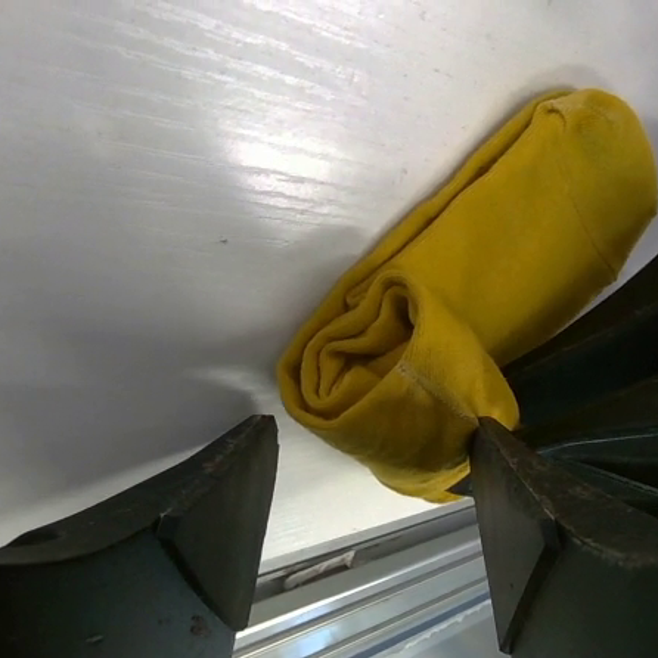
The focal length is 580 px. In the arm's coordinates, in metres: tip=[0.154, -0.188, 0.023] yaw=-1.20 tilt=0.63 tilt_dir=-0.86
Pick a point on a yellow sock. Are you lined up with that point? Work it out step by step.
Yellow sock: at (494, 264)
Spot straight below the gripper: (372, 425)
Gap right in the image ≈ 0.043 m
Gap up in the image ≈ 0.031 m
Image right, in the arm's axes = (cos(yaw), sin(yaw)) = (cos(-1.20), sin(-1.20)) = (0.362, -0.932)
Image up, in the arm's axes = (-sin(yaw), cos(yaw)) = (0.932, 0.362)
Move = gap right · image right + gap up · image up = 0.043 · (0.362, -0.932) + 0.031 · (0.932, 0.362) = (0.044, -0.029) m
Goal = tip + move = (0.154, -0.188) + (0.044, -0.029) = (0.198, -0.217) m
Distance to move = √(0.044² + (-0.029)²) = 0.053 m
Lined up (within 0.02 m)? 0.053 ≥ 0.02, so no
